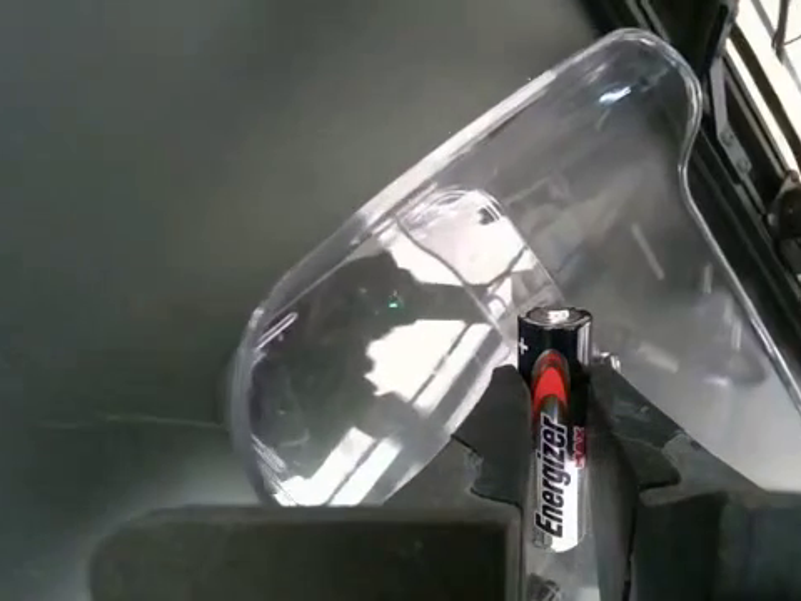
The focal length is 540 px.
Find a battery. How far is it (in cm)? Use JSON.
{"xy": [553, 326], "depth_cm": 10.7}
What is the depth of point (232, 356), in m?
0.192
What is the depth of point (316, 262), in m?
0.209
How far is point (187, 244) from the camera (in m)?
0.189
